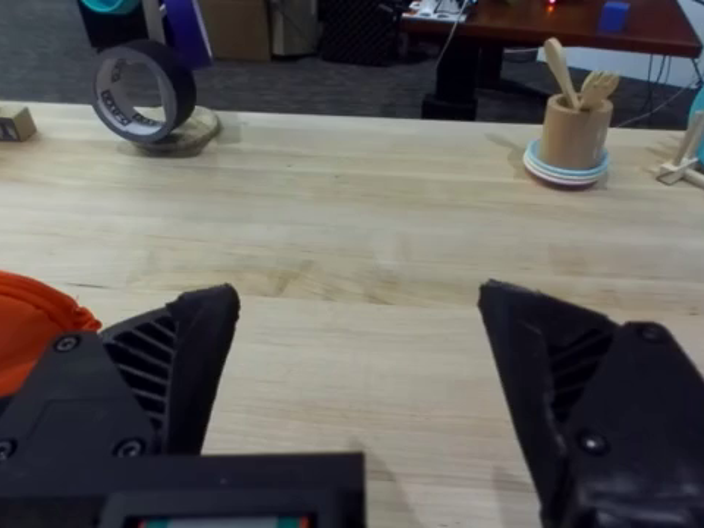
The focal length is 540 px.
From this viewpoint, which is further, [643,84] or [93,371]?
[643,84]

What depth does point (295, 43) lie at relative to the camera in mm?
3148

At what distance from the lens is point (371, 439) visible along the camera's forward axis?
318mm

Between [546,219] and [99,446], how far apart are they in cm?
44.6

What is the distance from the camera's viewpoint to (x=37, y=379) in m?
0.13

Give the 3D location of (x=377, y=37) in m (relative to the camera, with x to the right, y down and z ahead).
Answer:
(0.146, -1.290, 3.029)

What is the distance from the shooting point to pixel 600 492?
0.322 ft

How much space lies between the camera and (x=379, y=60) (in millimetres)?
3119

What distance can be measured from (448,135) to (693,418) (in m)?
0.53

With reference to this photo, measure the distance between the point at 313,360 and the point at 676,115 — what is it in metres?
2.64

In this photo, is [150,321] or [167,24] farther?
[167,24]

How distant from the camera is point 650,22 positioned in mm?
1225

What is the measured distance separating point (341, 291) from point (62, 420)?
0.989ft

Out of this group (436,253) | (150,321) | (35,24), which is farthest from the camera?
(35,24)

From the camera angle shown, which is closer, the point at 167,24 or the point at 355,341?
the point at 355,341

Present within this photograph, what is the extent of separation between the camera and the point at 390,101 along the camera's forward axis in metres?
2.72

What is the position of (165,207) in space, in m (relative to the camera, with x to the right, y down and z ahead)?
(-0.173, -0.052, 0.497)

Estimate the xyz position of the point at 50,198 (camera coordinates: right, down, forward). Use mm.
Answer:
(-284, -62, 506)

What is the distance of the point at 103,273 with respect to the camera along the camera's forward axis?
1.402 ft

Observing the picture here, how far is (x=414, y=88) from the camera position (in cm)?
285.3

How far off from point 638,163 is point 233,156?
0.43 metres

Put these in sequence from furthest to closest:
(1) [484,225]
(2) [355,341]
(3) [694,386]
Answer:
(1) [484,225]
(2) [355,341]
(3) [694,386]

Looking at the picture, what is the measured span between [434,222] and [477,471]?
23.5 centimetres
